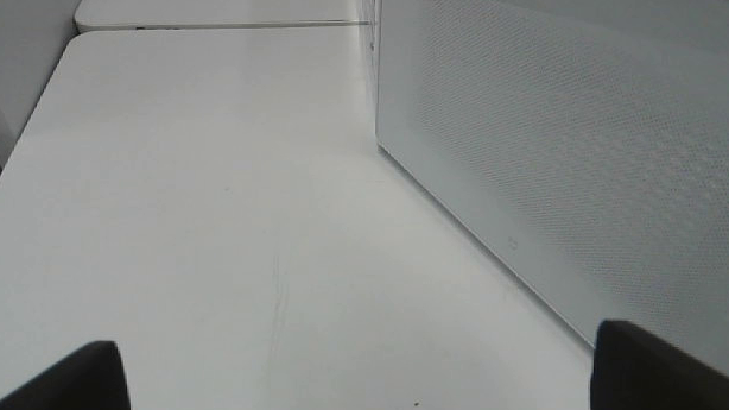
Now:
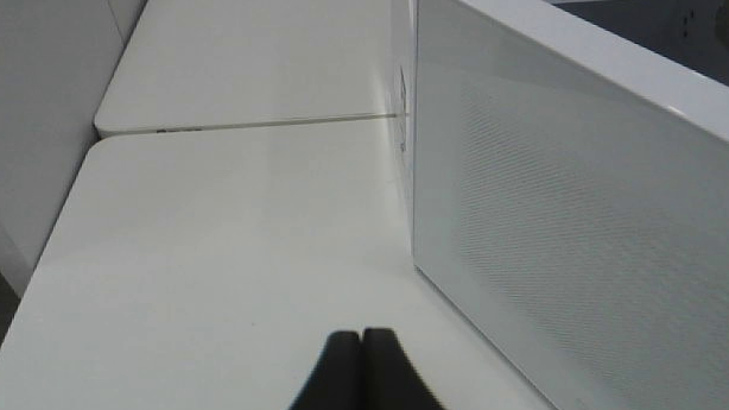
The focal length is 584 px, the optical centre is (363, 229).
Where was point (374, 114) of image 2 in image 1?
[347, 21]
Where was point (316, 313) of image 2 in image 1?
[285, 183]
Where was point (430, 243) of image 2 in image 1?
[390, 117]
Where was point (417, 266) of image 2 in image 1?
[380, 146]
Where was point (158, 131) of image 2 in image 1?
[137, 28]
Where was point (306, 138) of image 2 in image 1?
[280, 39]
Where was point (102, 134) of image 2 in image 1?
[82, 29]
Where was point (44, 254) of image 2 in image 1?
[28, 129]
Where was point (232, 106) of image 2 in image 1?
[209, 9]
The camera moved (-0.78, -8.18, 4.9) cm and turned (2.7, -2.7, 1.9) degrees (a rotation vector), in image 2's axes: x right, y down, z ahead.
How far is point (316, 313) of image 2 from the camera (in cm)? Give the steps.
Match in image 1: (285, 183)
Lens distortion: small
Without the rotation = (285, 183) rotated by (-2.7, 2.7, -1.9) degrees = (312, 213)
Parallax in y = 213 - 313 = -100 px
Pixels from centre = 213 - 229 = -16 px
Depth = (focal length * move down - pixels from centre * move ahead) / parallax = (584 * (-8.18) - (-16) * 4.9) / (-100) = (-4777.12 - (-78.4)) / (-100) = -4698.72 / (-100) = 47.0 cm
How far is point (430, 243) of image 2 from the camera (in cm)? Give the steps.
Match in image 1: (390, 117)
Lens distortion: small
Without the rotation = (390, 117) rotated by (-2.7, 2.7, -1.9) degrees = (414, 144)
Parallax in y = 144 - 243 = -99 px
Pixels from centre = 144 - 229 = -85 px
Depth = (focal length * move down - pixels from centre * move ahead) / parallax = (584 * (-8.18) - (-85) * 4.9) / (-99) = (-4777.12 - (-416.5)) / (-99) = -4360.62 / (-99) = 44.0 cm
